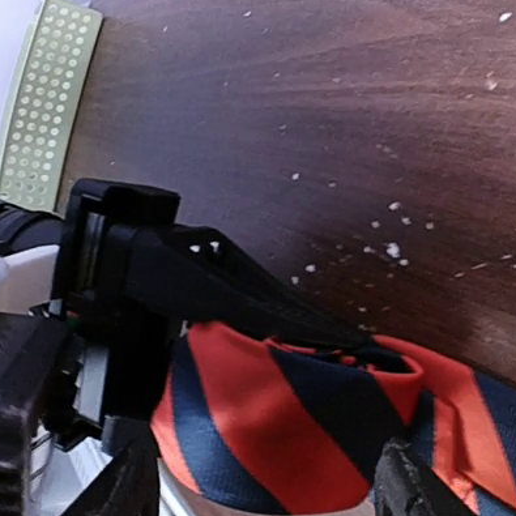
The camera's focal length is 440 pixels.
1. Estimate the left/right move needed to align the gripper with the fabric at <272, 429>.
0.2 centimeters to the right
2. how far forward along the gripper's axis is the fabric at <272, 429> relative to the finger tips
roughly 1.2 centimeters
